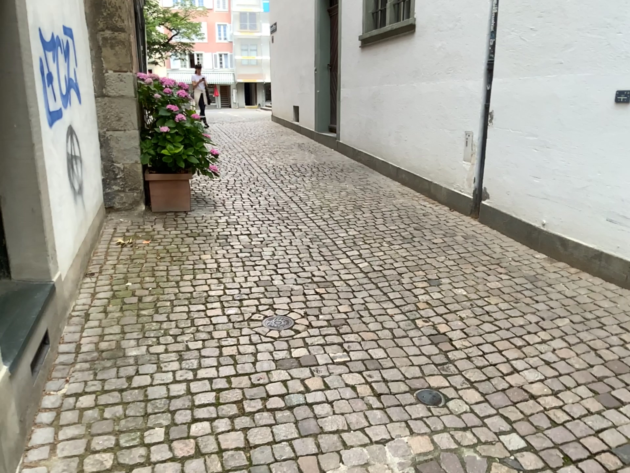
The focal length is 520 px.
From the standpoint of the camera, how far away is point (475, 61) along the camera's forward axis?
4902 mm

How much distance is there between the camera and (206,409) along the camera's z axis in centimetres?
228

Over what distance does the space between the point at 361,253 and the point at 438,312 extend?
1126mm

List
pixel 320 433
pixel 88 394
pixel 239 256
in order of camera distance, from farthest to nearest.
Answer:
1. pixel 239 256
2. pixel 88 394
3. pixel 320 433

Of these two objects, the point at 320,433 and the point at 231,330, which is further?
the point at 231,330

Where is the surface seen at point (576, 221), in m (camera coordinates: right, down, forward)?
(1.91, -0.11, 3.76)

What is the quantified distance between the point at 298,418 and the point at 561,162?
2818mm

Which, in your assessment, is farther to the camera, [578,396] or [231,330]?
[231,330]

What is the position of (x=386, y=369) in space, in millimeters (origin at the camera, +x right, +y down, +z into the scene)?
(386, 669, 2641)

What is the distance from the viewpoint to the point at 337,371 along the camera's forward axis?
8.53 feet

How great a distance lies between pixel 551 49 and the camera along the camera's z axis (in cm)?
387

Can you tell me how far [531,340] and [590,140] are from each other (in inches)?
61.9

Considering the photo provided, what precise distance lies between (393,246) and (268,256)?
106 cm

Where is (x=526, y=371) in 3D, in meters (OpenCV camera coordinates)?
(1.08, 0.67, 2.61)

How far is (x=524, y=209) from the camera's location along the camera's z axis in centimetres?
430

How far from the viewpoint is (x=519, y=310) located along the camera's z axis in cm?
321

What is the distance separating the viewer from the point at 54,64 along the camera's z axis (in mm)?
3184

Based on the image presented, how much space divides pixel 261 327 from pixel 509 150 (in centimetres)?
274

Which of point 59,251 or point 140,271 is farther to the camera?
point 140,271

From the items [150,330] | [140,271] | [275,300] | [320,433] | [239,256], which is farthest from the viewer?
[239,256]

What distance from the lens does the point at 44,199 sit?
8.76 ft

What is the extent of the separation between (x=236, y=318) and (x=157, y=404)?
0.90 m

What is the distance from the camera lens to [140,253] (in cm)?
414
